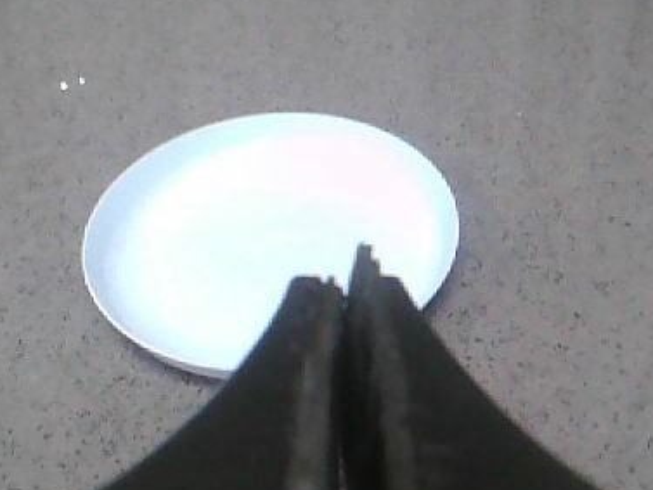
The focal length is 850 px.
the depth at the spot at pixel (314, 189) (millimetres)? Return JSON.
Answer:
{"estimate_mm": 469}
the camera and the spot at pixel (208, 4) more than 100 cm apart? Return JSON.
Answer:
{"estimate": false}
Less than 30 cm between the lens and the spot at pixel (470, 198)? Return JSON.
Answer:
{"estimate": false}
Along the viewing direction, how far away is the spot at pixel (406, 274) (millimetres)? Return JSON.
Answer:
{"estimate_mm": 417}
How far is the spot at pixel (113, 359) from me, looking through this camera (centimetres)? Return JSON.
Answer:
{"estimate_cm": 39.3}
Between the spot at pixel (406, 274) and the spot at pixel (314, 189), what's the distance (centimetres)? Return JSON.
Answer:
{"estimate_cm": 8.2}
